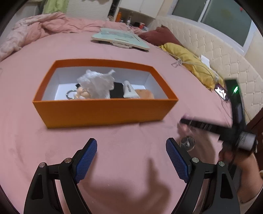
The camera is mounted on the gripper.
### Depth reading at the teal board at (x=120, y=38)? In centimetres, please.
52.0 cm.

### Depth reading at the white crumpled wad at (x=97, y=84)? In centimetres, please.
14.8 cm.

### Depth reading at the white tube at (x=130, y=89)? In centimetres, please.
20.1 cm.

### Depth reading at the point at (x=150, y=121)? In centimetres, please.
20.5 cm.

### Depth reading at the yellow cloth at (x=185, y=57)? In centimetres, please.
60.2 cm.

